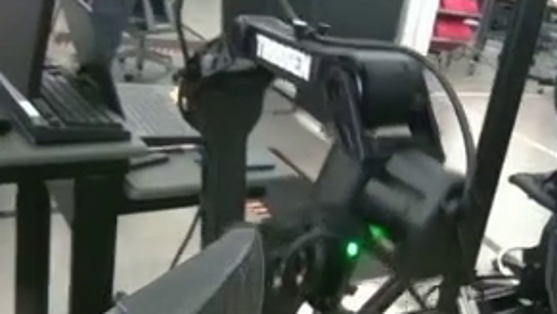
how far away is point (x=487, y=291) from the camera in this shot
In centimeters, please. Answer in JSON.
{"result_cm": 103}
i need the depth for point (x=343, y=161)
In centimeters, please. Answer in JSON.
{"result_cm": 45}
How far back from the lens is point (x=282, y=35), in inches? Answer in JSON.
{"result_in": 21}
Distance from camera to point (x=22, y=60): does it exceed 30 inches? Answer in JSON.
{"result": true}
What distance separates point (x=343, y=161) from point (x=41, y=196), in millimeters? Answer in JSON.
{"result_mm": 1308}
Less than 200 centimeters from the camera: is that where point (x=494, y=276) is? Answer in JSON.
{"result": true}
